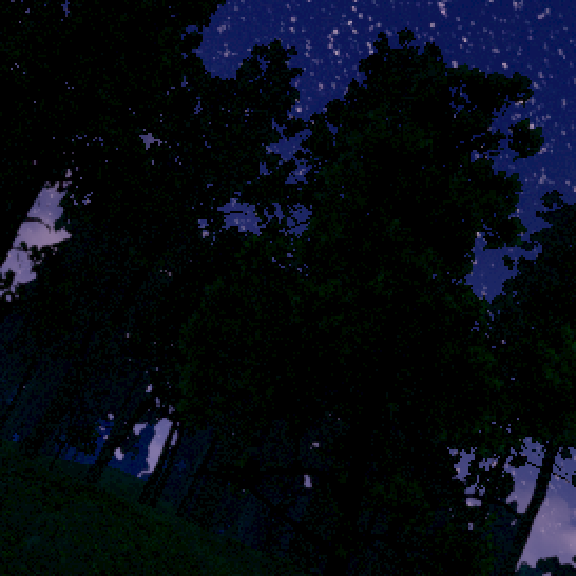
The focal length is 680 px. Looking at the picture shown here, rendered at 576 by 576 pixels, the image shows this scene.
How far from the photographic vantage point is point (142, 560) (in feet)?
104

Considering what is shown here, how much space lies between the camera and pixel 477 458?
5603 cm

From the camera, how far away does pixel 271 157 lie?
60903 mm

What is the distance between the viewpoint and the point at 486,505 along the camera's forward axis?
52547 millimetres
